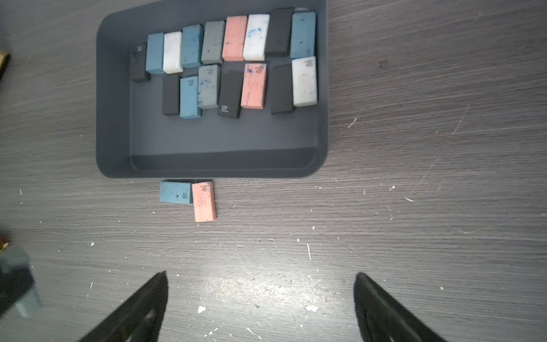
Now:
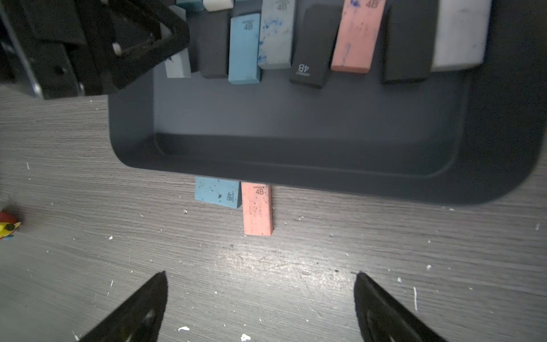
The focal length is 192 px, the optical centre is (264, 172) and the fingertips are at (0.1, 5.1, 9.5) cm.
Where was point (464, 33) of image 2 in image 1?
[306, 86]
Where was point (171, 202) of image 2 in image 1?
[143, 206]
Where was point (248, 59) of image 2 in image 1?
[191, 103]
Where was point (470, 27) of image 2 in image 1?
[308, 83]
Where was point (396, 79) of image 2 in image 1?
[276, 112]
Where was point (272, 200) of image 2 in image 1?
[214, 196]
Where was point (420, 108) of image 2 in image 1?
[294, 128]
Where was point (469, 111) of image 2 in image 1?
[317, 128]
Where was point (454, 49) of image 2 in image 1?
[302, 94]
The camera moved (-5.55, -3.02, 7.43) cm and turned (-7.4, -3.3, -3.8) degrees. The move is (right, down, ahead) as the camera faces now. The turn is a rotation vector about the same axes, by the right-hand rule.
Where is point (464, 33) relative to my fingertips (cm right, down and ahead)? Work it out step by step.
Same point in image 1: (306, 86)
Lens distortion: small
With the camera's turn undone = (306, 86) rotated by (7.4, 3.3, 3.8) degrees = (328, 56)
Shift in x = 328 - 464 = -136 px
Pixels from centre = 328 - 264 = 64 px
Depth = (focal length × move right - pixels from centre × move ahead) / shift = (192 × (-5.55) - 64 × 7.43) / (-136) = (-1065.6 - 475.52) / (-136) = -1541.12 / (-136) = 11.3 cm
Right of the camera ≈ 11.8 cm
Down from the camera ≈ -7.6 cm
Offset = (right, down, depth) - fingertips = (11.8, -7.6, 11.3) - (0.1, 5.1, 9.5) = (11.7, -12.7, 1.8) cm
If I closed now, would that point be between the fingertips? no
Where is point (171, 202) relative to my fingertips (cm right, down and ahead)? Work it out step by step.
Same point in image 1: (143, 206)
Lens distortion: small
With the camera's turn undone = (143, 206) rotated by (7.4, 3.3, 3.8) degrees = (158, 173)
Shift in y = 173 - 202 = -29 px
Pixels from centre = 173 - 172 = 1 px
Depth = (focal length × move down - pixels from centre × move ahead) / shift = (192 × (-3.02) - 1 × 7.43) / (-29) = (-579.84 - 7.43) / (-29) = -587.27 / (-29) = 20.3 cm
Right of the camera ≈ -9.8 cm
Down from the camera ≈ 3.0 cm
Offset = (right, down, depth) - fingertips = (-9.8, 3.0, 20.3) - (0.1, 5.1, 9.5) = (-9.9, -2.1, 10.8) cm
If I closed now, would that point be between the fingertips? no
